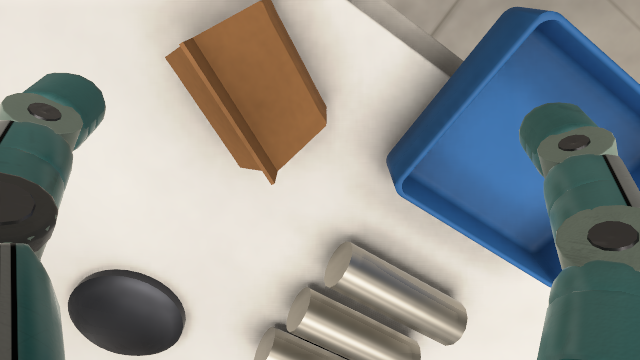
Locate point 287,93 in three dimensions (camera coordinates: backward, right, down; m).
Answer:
(-0.210, -0.018, -0.048)

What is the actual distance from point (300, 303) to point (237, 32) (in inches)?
9.02

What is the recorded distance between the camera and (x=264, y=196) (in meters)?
0.296

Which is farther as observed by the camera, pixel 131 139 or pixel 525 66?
pixel 131 139

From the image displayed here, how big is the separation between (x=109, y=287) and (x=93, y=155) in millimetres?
119

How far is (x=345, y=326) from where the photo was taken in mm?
318

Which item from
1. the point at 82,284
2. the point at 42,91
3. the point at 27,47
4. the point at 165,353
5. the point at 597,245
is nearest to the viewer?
the point at 597,245

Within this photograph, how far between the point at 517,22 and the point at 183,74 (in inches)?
7.35

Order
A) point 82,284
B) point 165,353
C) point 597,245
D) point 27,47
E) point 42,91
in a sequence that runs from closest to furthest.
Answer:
point 597,245 → point 42,91 → point 27,47 → point 82,284 → point 165,353

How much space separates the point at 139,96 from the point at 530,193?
29.5 cm

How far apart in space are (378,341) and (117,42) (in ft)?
0.998

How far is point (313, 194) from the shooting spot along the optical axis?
295mm

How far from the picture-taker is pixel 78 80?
106 mm

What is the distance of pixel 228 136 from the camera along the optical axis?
0.221 m

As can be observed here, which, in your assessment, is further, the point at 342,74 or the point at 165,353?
the point at 165,353

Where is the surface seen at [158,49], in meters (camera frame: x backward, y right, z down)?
(-0.244, -0.105, -0.085)

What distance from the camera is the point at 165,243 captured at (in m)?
0.318

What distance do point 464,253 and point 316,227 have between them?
129 mm

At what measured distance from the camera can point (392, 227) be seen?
309 mm

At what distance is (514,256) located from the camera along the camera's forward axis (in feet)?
0.902

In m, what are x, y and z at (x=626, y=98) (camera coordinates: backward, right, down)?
(-0.237, 0.193, -0.051)

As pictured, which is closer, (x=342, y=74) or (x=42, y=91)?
(x=42, y=91)

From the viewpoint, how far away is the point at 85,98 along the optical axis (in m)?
0.103
